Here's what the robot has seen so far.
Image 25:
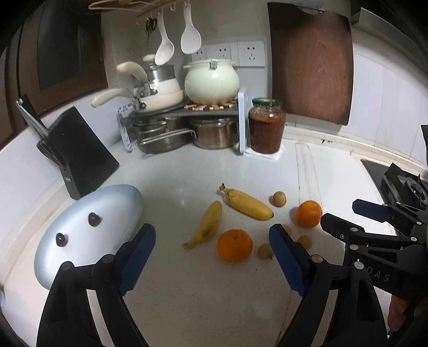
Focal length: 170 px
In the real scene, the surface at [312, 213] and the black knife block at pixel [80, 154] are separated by 49.9 cm, point to point.
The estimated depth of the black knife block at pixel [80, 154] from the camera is 30.3 cm.
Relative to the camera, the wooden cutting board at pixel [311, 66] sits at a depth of 32.6 cm.
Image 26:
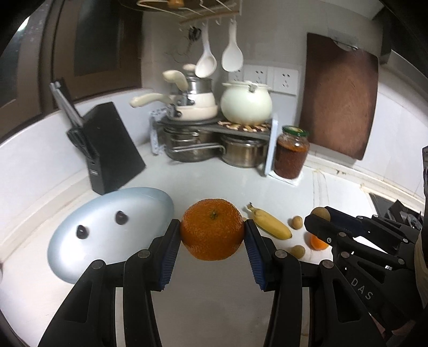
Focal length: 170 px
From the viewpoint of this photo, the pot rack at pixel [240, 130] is 42.0 cm away.
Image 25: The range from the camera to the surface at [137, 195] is 30.6 cm.
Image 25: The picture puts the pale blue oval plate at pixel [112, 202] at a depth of 31.7 cm.
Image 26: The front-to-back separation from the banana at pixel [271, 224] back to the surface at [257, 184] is 15.0 cm.
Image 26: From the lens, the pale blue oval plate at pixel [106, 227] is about 28.7 cm away.
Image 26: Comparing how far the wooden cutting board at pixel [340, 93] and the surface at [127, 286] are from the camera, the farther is the wooden cutting board at pixel [340, 93].
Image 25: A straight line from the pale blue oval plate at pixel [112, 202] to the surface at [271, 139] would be 41.6 cm long.
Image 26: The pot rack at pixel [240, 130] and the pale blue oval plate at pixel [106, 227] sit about 40.1 cm from each other.
